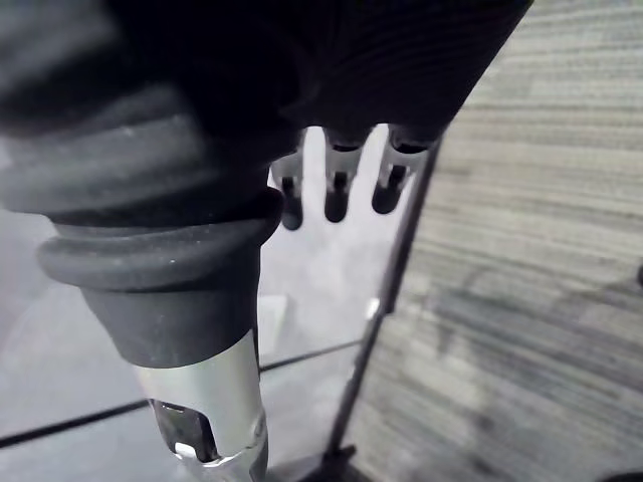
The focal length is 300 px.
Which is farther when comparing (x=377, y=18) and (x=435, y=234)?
(x=435, y=234)

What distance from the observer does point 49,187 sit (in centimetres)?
4.4

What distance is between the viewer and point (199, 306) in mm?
63

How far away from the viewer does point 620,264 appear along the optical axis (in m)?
0.43

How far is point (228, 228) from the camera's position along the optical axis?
59mm

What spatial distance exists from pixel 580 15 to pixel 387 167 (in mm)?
619

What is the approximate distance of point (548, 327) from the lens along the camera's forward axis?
0.48 meters

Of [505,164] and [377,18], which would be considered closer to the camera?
[377,18]

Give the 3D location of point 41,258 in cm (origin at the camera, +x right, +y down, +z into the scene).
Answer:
(-5.0, 0.1, 5.6)

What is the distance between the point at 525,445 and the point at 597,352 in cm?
18.5

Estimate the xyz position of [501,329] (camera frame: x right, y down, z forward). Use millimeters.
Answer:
(321, 134, 519)

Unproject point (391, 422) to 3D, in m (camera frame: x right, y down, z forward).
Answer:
(0.160, 0.352, 0.627)

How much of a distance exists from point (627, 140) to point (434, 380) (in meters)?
0.49

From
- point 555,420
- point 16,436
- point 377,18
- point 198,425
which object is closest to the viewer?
point 377,18

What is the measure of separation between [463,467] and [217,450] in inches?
25.01

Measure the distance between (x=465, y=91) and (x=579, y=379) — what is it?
571mm

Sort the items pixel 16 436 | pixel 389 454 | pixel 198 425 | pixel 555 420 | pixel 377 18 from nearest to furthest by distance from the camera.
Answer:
pixel 377 18, pixel 198 425, pixel 16 436, pixel 555 420, pixel 389 454

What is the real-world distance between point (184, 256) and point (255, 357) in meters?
0.04

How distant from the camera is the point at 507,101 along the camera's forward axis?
1.753 feet

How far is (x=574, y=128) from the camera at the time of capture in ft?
1.56

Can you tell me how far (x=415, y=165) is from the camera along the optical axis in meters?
0.13

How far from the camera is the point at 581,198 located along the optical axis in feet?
1.53

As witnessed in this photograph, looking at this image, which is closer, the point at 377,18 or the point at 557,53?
the point at 377,18
